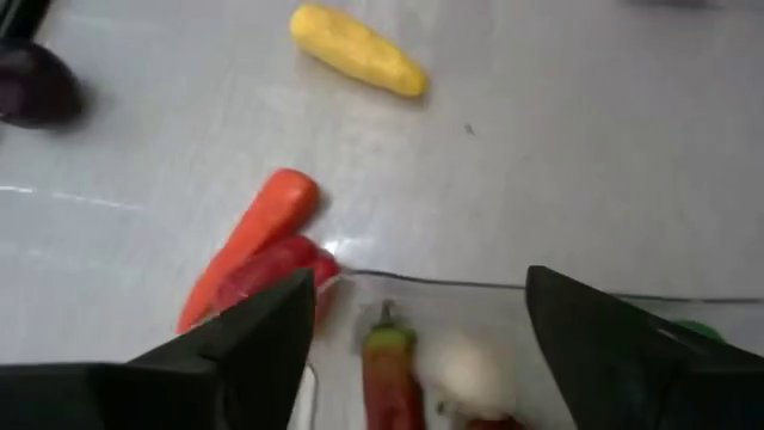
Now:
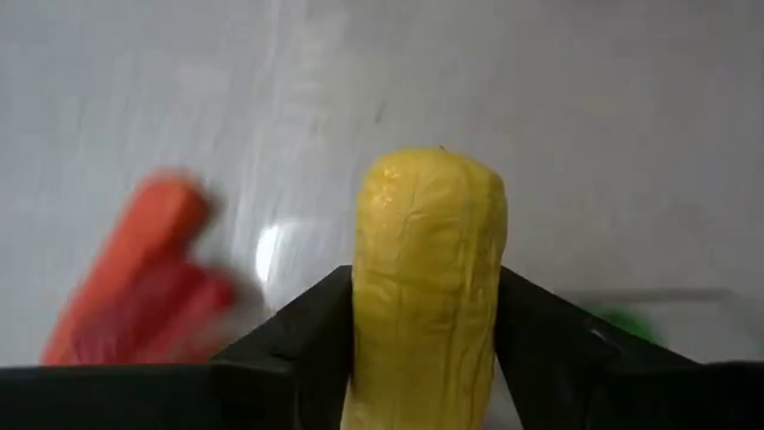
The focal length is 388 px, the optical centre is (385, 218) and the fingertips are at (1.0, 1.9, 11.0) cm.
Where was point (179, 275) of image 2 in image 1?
[298, 249]
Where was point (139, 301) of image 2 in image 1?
[265, 265]
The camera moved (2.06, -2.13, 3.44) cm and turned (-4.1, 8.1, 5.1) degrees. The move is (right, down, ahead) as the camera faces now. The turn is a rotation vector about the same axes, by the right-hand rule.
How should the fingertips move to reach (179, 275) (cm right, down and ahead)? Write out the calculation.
In image 1: (298, 249)
Lens distortion: small
Corrected for the turn = (298, 249) rotated by (4.1, -8.1, -5.1) degrees = (241, 232)
Parallax in x = 241 − 179 = 62 px
Pixels from centre = 241 − 385 = -144 px
Depth = (focal length × move right − pixels from centre × move ahead) / parallax = (388 × 2.06 − (-144) × 3.44) / 62 = (799.28 − (-495.36)) / 62 = 1294.64 / 62 = 20.9 cm
Right of the camera ≈ -11.3 cm
Down from the camera ≈ 3.1 cm
Offset = (right, down, depth) − fingertips = (-11.3, 3.1, 20.9) − (1.0, 1.9, 11.0) = (-12.3, 1.2, 9.9) cm
Between the fingers? no
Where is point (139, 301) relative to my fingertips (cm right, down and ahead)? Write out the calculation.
In image 1: (265, 265)
Lens distortion: small
Corrected for the turn = (265, 265) rotated by (4.1, -8.1, -5.1) degrees = (207, 252)
Parallax in x = 207 − 139 = 68 px
Pixels from centre = 207 − 385 = -178 px
Depth = (focal length × move right − pixels from centre × move ahead) / parallax = (388 × 2.06 − (-178) × 3.44) / 68 = (799.28 − (-612.32)) / 68 = 1411.6 / 68 = 20.8 cm
Right of the camera ≈ -13.4 cm
Down from the camera ≈ 4.5 cm
Offset = (right, down, depth) − fingertips = (-13.4, 4.5, 20.8) − (1.0, 1.9, 11.0) = (-14.4, 2.6, 9.8) cm
Between the fingers? no
